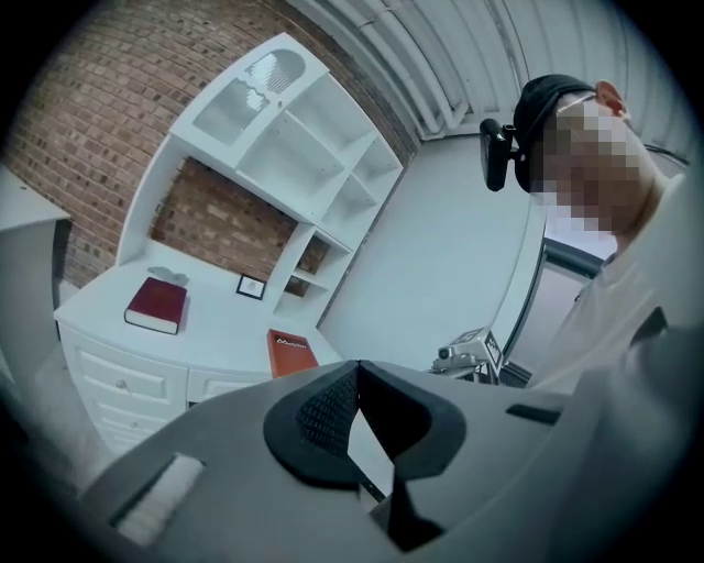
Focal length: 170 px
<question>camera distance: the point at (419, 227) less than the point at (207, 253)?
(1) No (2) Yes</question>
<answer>1</answer>
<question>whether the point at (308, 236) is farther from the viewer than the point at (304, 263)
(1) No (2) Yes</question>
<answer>1</answer>
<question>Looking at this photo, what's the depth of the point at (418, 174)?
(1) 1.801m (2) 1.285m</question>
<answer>2</answer>
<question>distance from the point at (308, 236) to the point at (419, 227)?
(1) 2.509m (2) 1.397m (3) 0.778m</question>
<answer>3</answer>
